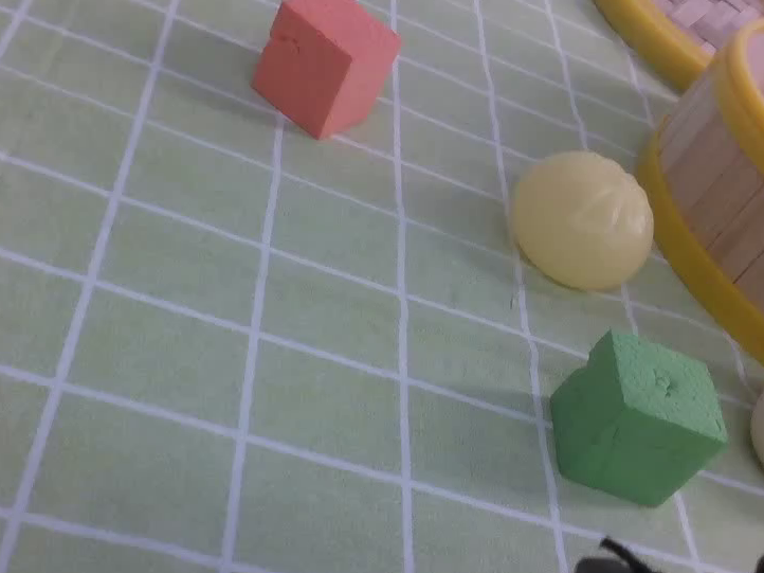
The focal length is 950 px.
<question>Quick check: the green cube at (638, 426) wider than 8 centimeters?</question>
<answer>no</answer>
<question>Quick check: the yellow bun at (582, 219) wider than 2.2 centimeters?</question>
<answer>yes</answer>
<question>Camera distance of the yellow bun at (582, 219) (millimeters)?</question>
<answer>338 millimeters</answer>
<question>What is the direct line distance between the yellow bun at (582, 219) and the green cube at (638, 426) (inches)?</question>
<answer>3.8 inches</answer>
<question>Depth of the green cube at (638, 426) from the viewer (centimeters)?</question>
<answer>27.1 centimeters</answer>
